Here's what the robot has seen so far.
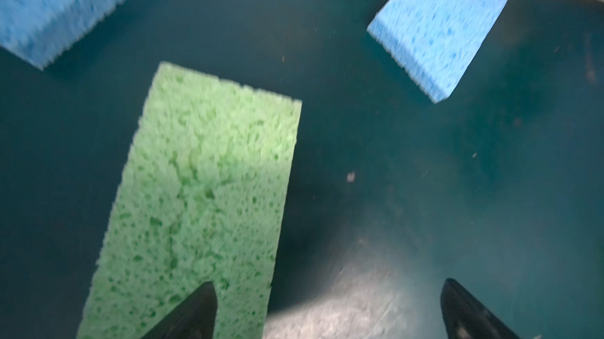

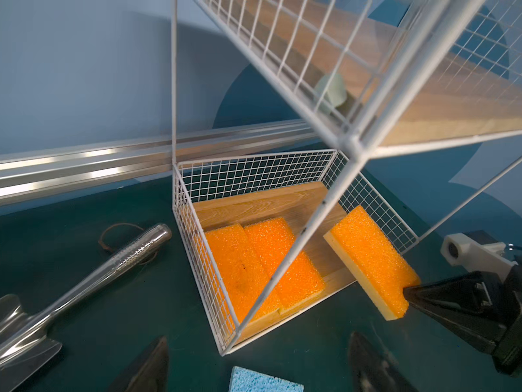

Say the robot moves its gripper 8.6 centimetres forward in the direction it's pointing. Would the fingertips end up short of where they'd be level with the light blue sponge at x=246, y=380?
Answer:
No
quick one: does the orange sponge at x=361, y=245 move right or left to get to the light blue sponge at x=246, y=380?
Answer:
Left
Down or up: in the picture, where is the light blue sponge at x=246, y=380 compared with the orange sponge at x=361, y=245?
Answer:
Down
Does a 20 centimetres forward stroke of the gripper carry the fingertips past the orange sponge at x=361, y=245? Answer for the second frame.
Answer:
Yes
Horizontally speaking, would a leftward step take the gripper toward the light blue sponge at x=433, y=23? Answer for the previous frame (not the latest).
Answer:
No
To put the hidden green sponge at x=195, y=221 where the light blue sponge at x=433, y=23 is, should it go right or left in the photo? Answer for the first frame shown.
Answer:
Right
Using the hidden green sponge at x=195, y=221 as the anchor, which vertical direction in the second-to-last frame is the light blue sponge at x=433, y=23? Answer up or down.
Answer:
Up
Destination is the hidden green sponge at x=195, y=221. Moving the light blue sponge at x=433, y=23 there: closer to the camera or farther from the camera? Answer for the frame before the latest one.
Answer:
Closer
